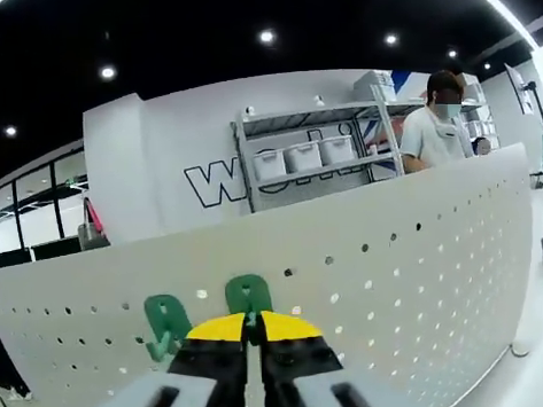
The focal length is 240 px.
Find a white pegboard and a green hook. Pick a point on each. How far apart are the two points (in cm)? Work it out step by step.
White pegboard: at (416, 298), depth ≈ 14.3 cm
Green hook: at (247, 294), depth ≈ 13.1 cm
Difference in the image plane ≈ 13.2 cm
Depth difference = 14.3 − 13.1 = 1.2 cm
Total distance = √(difference in the image plane² + depth difference²) = √(13.2² + 1.2²) = 13.3 cm
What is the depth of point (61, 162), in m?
2.82
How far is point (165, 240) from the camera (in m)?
0.13
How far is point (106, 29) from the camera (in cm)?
168.5
